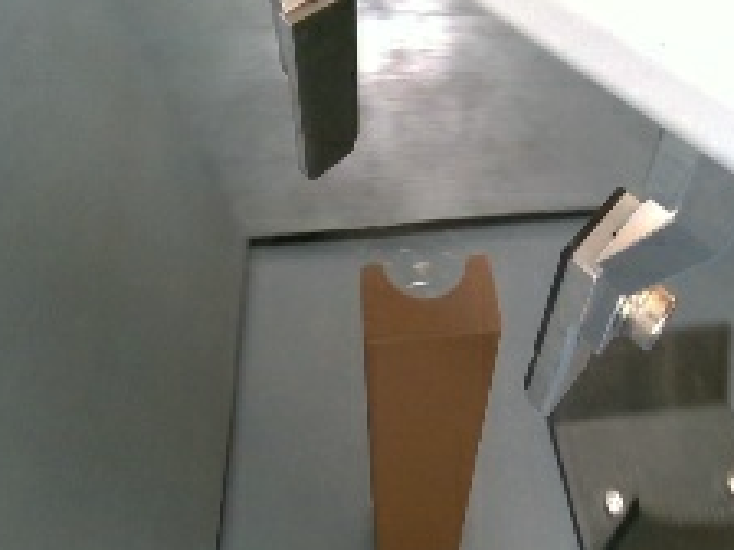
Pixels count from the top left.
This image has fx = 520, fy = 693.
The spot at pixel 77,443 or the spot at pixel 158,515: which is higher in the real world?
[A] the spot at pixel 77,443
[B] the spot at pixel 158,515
A
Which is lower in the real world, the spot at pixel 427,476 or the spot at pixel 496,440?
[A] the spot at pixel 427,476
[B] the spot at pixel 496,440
B
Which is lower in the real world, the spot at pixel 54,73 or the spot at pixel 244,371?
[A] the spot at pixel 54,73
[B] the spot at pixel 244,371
B
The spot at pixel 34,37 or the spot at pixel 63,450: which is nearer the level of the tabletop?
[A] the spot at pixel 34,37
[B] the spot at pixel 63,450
B
